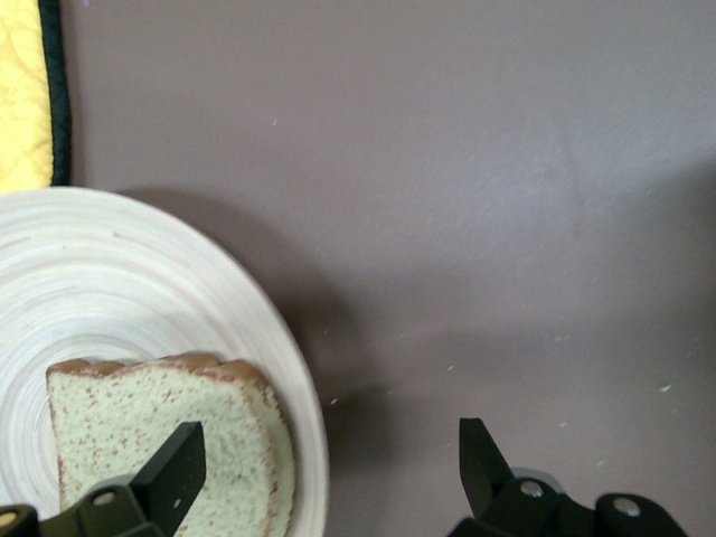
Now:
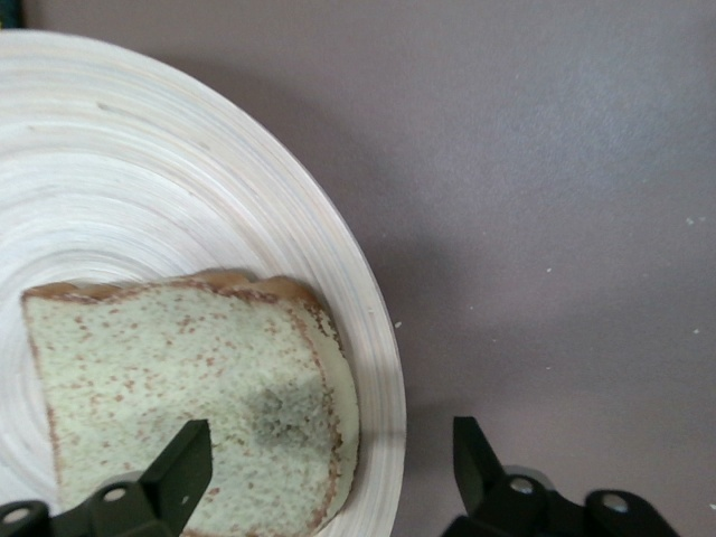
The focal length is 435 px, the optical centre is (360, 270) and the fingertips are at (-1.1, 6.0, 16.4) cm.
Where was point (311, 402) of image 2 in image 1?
[255, 457]
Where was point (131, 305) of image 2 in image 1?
[129, 380]
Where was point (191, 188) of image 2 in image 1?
[177, 292]
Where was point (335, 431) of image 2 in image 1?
[271, 479]
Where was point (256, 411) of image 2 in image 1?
[217, 463]
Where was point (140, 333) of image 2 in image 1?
[134, 402]
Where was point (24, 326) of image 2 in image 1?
[46, 394]
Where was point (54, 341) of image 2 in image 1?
[68, 407]
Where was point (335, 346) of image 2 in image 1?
[276, 414]
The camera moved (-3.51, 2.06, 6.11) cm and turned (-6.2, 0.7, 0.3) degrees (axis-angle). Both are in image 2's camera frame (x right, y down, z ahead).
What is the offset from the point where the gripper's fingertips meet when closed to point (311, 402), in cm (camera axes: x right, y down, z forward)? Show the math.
Match in image 1: (255, 457)
Lens distortion: small
Without the rotation = (255, 457) rotated by (6.2, -0.7, -0.3) degrees = (254, 404)
Disparity in x = 254 - 311 = -57 px
Pixels from centre = 254 - 360 = -106 px
Depth = (focal length * move right - pixels from centre * move ahead) / disparity = (435 * (-3.51) - (-106) * 6.11) / (-57) = (-1526.85 - (-647.66)) / (-57) = -879.19 / (-57) = 15.4 cm
Right of the camera = (x - centre x) * depth / focal length = (311 - 360) * 15.4 / 435 = -1.7 cm
Down from the camera = (y - centre y) * depth / focal length = (402 - 270) * 15.4 / 435 = 4.7 cm
Offset = (right, down, depth) - fingertips = (-1.7, 4.7, 15.4) - (-1.1, 6.0, 16.4) = (-0.6, -1.3, -1.0) cm
Would closing now pinch that exact spot? maybe
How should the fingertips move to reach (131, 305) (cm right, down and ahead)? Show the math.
Match in image 1: (129, 380)
Lens distortion: small
Without the rotation = (129, 380) rotated by (6.2, -0.7, -0.3) degrees = (128, 333)
Disparity in y = 333 - 305 = 28 px
Pixels from centre = 333 - 270 = 63 px
Depth = (focal length * move down - pixels from centre * move ahead) / disparity = (435 * 2.06 - 63 * 6.11) / 28 = (896.1 - 384.93) / 28 = 511.17 / 28 = 18.3 cm
Right of the camera = (x - centre x) * depth / focal length = (131 - 360) * 18.3 / 435 = -9.6 cm
Down from the camera = (y - centre y) * depth / focal length = (305 - 270) * 18.3 / 435 = 1.5 cm
Offset = (right, down, depth) - fingertips = (-9.6, 1.5, 18.3) - (-1.1, 6.0, 16.4) = (-8.5, -4.5, 1.9) cm
Would closing now pinch that exact spot? no
